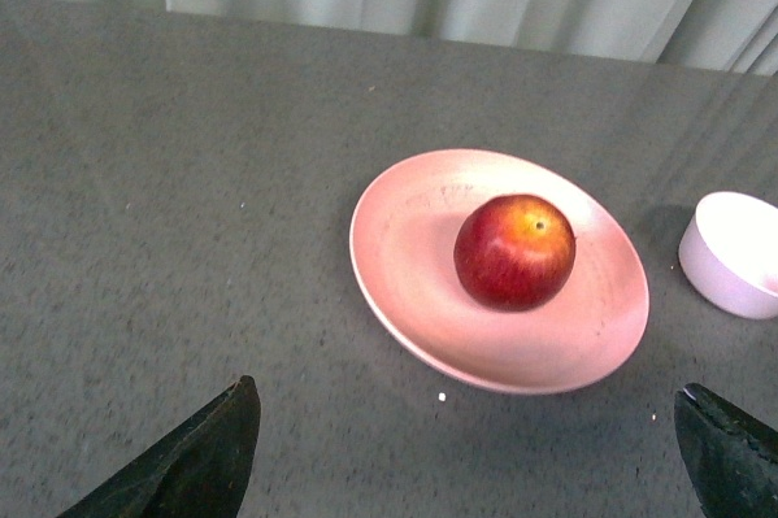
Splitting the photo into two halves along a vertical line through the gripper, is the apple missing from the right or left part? Left
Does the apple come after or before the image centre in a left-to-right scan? After
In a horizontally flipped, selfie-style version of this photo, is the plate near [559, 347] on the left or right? Left
